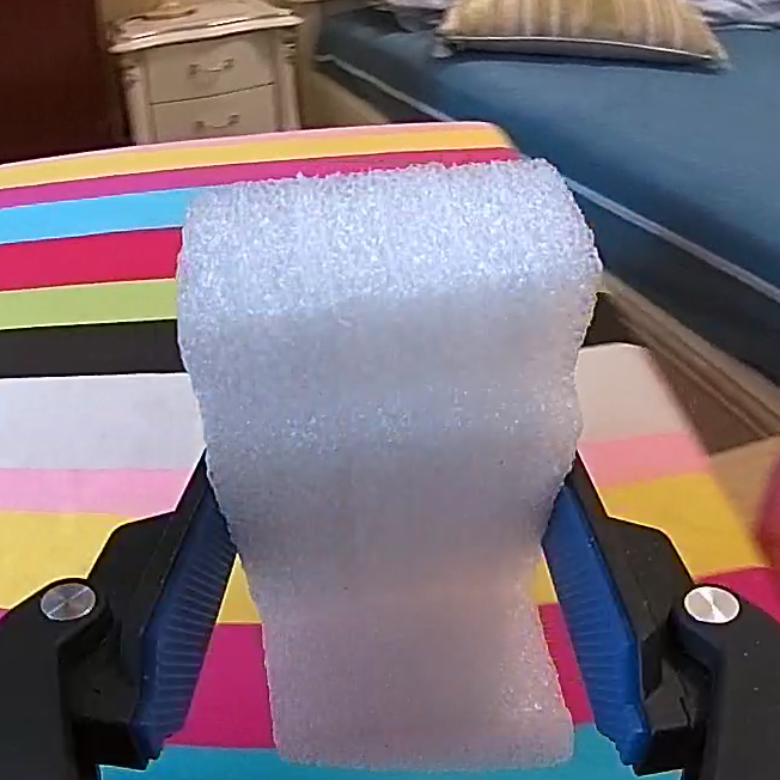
Tell me the distance from the viewpoint to the nightstand @ column 205, row 78. around 1.680 meters
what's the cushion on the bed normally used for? It's normally used for resting your head or back on, or for decorating the bed.
will need to grip the white foam block @ column 385, row 401, how wide is it around 0.051 meters
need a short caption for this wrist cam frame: Gripper holding white foam in a bedroom
How far off is the white foam block @ column 385, row 401 from the bright striped cloth @ column 25, row 257? around 0.387 meters
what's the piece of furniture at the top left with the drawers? It's a cream nightstand with ornate handles.
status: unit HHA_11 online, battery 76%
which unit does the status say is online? The unit online is HHA_11.
